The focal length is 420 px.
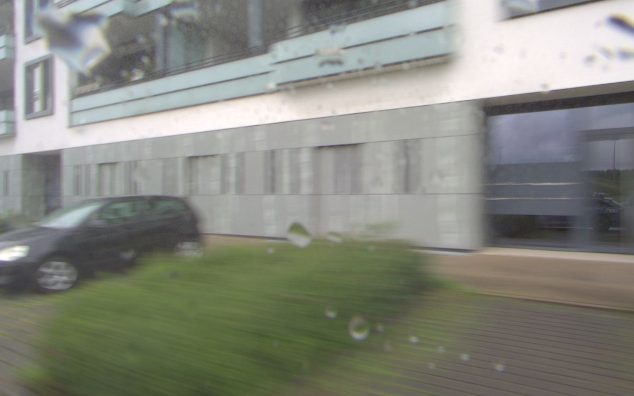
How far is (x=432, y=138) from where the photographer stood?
31.3 ft

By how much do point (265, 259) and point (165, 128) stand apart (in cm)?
1155

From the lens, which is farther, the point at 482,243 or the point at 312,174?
the point at 312,174

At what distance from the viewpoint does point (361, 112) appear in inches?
418

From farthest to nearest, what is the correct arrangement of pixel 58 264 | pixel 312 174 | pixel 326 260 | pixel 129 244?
1. pixel 312 174
2. pixel 129 244
3. pixel 58 264
4. pixel 326 260

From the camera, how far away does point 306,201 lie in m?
11.6

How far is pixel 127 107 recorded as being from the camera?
16.5 meters

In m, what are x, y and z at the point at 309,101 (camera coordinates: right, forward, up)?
(-0.20, 11.52, 2.53)

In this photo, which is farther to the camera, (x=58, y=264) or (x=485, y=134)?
(x=485, y=134)

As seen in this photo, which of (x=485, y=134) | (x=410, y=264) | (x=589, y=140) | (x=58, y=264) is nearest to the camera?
(x=410, y=264)

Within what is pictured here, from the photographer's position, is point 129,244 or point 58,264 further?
point 129,244

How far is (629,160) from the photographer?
27.3 ft

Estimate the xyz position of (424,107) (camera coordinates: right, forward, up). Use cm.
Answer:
(251, 964, 203)

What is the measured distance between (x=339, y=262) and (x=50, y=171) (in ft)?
73.9

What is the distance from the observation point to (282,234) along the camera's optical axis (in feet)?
39.7

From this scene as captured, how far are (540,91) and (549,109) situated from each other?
1.69 m

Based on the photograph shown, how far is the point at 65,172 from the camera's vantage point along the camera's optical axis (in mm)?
19024

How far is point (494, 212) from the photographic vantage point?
9.74 metres

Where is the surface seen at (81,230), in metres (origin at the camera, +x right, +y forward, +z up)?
(-3.86, 7.10, -0.51)

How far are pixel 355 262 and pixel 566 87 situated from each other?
6.30 m

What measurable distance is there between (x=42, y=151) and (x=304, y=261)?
787 inches

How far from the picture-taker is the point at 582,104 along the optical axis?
8.74 meters

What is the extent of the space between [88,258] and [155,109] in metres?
9.40
